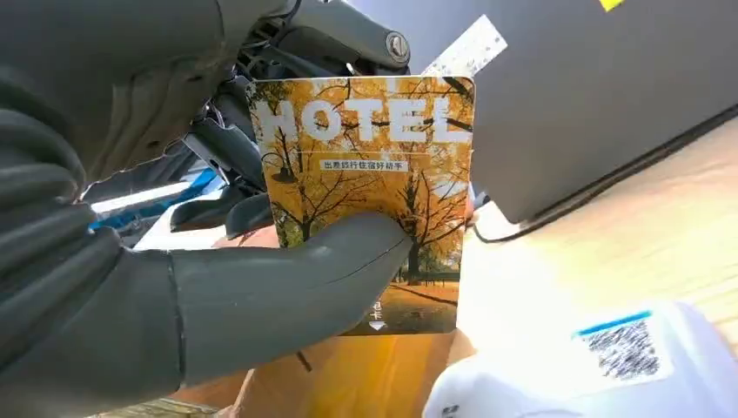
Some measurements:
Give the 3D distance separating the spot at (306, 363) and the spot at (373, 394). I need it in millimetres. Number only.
33
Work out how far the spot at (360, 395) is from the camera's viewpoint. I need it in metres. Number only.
0.136
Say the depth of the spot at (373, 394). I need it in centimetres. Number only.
14.1
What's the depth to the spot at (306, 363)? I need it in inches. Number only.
4.9
